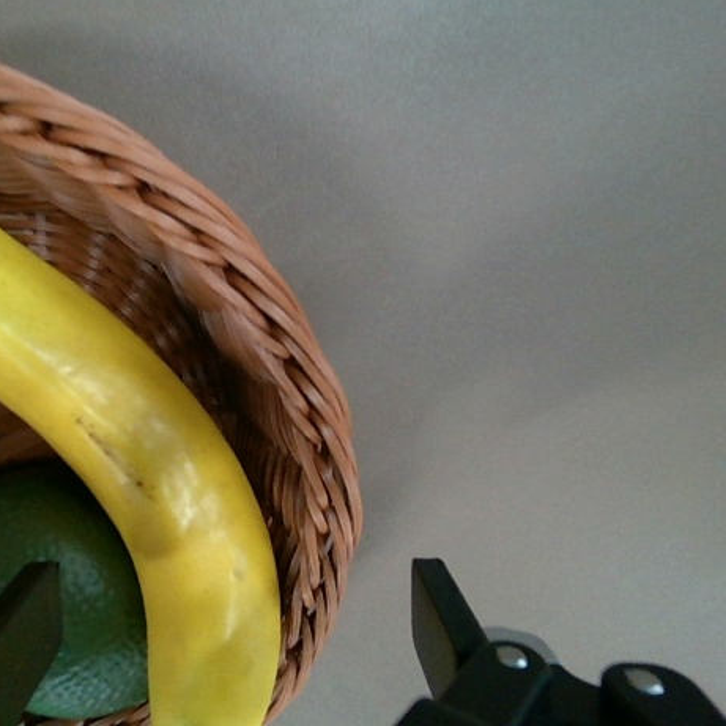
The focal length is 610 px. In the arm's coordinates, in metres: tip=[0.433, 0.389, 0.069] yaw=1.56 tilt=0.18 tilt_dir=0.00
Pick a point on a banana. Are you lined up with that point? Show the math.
Banana: at (84, 396)
Going straight down, the gripper lands at: (236, 572)
Offset right in the image ≈ -0.036 m
Offset up in the image ≈ 0.052 m
Image right, in the arm's axes = (cos(yaw), sin(yaw)) = (cos(1.56), sin(1.56)) = (0.011, 1.000)
Image up, in the arm's axes = (-sin(yaw), cos(yaw)) = (-1.000, 0.011)
Move = offset right * image right + offset up * image up = -0.036 * (0.011, 1.000) + 0.052 * (-1.000, 0.011) = (-0.052, -0.035) m
New position = tip + move = (0.433, 0.389) + (-0.052, -0.035) = (0.381, 0.354) m
Distance to move = sqrt((-0.052)^2 + (-0.035)^2) = 0.063 m
Lined up (within 0.02 m)? 0.063 >= 0.02, so no
